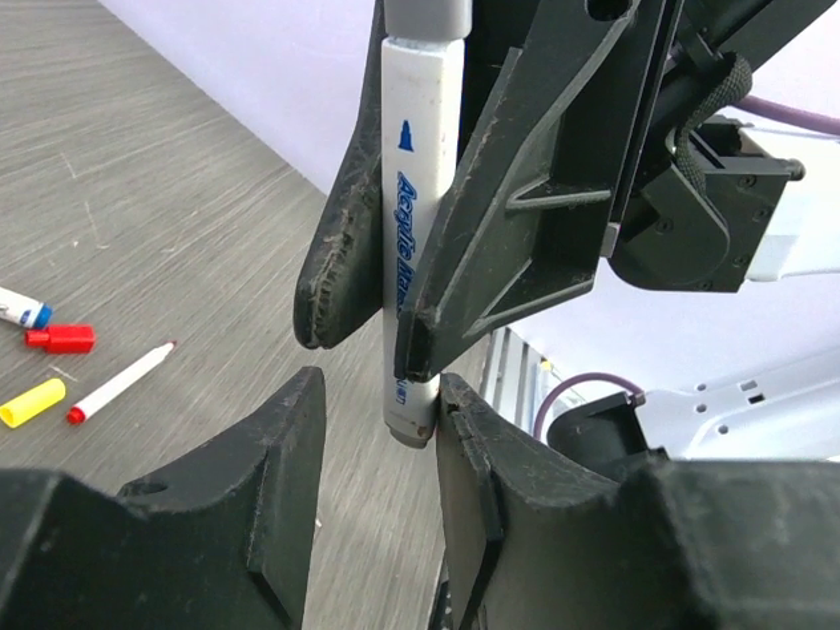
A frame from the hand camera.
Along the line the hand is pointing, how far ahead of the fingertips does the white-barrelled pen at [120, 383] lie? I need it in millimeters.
97 millimeters
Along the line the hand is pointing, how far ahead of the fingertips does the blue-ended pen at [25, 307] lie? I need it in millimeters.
120 millimeters
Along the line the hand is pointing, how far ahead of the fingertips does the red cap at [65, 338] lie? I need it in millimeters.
111 millimeters
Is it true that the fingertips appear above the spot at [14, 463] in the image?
yes
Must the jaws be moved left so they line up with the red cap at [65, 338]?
yes
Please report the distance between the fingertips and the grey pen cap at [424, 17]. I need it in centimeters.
9 centimeters
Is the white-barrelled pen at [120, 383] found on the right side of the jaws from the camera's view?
no
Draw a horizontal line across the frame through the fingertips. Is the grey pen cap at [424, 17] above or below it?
above
